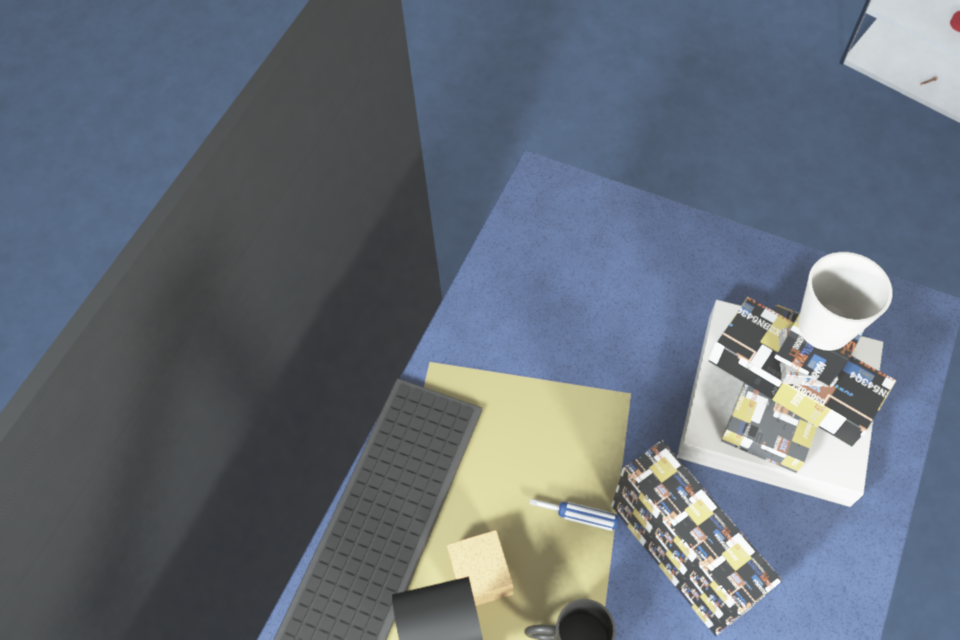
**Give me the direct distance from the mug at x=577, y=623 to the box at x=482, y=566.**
Roughly 14.0 cm.

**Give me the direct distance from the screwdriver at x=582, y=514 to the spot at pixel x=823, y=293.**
Roughly 41.0 cm.

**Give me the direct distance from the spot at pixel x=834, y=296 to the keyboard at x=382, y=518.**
Roughly 62.7 cm.

